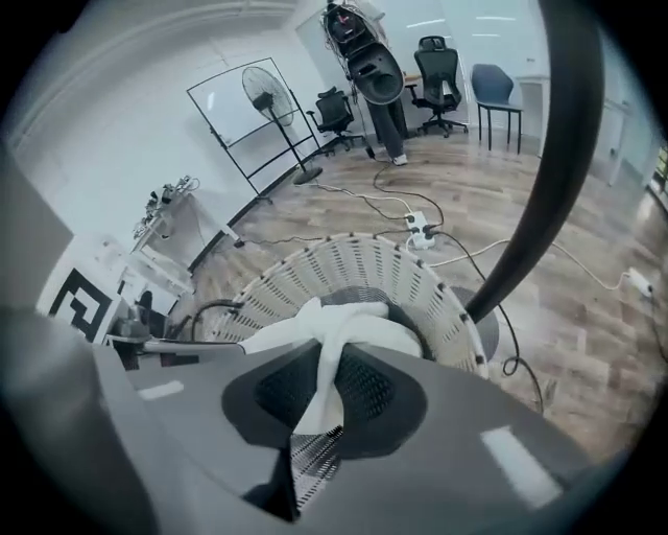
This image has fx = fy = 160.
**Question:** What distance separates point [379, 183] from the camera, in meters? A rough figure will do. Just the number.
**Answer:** 1.10

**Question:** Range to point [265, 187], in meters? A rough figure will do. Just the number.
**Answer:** 2.20

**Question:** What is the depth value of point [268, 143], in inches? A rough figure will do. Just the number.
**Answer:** 76

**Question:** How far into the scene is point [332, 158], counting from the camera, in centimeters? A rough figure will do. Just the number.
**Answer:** 203

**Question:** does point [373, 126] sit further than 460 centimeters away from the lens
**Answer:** No

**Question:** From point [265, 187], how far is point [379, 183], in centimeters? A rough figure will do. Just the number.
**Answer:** 185

